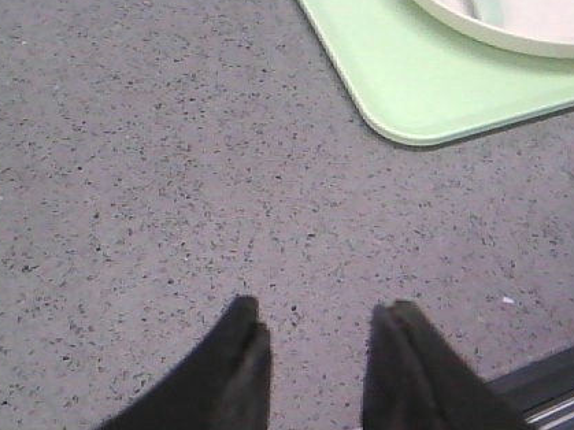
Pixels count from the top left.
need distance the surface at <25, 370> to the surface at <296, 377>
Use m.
That's roughly 0.117 m.

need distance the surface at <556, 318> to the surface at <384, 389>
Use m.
That's roughly 0.240 m.

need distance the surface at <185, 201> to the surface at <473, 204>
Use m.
That's roughly 0.152 m.

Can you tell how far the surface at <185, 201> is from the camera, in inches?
13.9 in.

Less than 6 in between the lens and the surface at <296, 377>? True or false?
false

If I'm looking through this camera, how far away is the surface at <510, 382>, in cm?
Maybe 31.3 cm.

